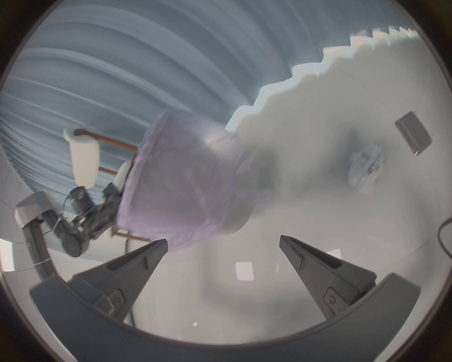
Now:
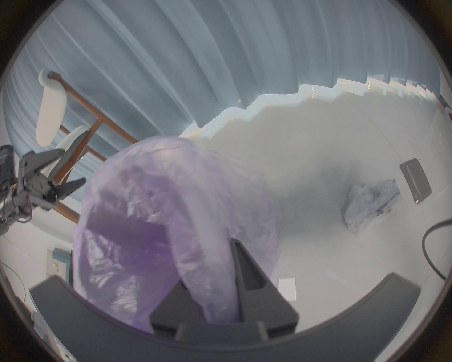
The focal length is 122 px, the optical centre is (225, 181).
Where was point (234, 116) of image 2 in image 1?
[245, 113]
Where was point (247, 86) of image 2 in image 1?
[248, 85]
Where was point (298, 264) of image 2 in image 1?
[321, 218]
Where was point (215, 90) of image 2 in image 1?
[222, 97]
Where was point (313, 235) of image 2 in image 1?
[327, 195]
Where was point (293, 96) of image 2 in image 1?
[290, 80]
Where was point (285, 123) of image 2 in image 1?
[289, 109]
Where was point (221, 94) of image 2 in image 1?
[228, 98]
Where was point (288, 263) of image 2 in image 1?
[313, 219]
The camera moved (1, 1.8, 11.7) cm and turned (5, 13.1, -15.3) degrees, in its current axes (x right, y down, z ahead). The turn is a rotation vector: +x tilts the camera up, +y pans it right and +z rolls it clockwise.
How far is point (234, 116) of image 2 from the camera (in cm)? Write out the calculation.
Match in image 1: (245, 113)
Lens distortion: too large to triangulate
Depth ≈ 55.4 cm
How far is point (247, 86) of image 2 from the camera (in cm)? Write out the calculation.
Match in image 1: (248, 85)
Lens distortion: too large to triangulate
Depth ≈ 42.9 cm
